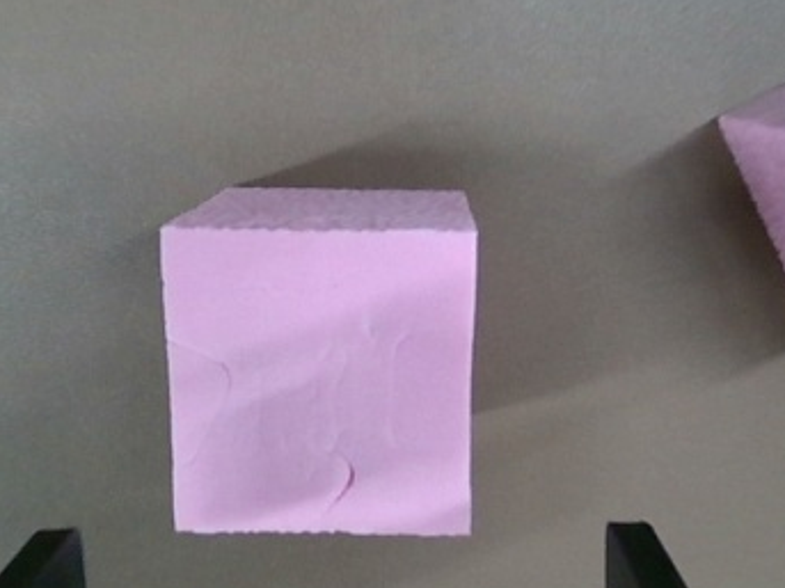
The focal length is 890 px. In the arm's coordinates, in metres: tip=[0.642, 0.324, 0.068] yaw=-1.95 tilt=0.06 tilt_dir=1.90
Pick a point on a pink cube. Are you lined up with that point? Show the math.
Pink cube: at (323, 390)
Going straight down, the gripper lands at: (351, 510)
Offset right in the image ≈ -0.005 m
Offset up in the image ≈ 0.026 m
Image right, in the arm's axes = (cos(yaw), sin(yaw)) = (cos(-1.95), sin(-1.95)) = (-0.370, -0.929)
Image up, in the arm's axes = (-sin(yaw), cos(yaw)) = (0.929, -0.370)
Move = offset right × image right + offset up × image up = -0.005 × (-0.370, -0.929) + 0.026 × (0.929, -0.370) = (0.026, -0.005) m
Goal = tip + move = (0.642, 0.324) + (0.026, -0.005) = (0.668, 0.319) m
Length of the move = √(0.026² + (-0.005)²) = 0.026 m
Lined up (within 0.02 m)? 0.026 ≥ 0.02, so no
